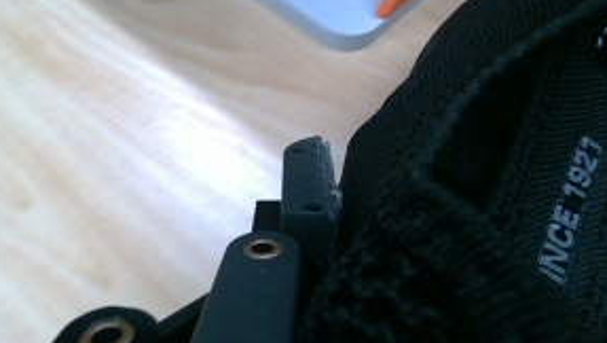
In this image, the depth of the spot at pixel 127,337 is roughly 2.5 inches.
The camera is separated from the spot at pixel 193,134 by 8.5 inches.
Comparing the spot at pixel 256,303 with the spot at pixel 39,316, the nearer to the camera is the spot at pixel 256,303.
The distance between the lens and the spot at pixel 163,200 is 7.7 inches.
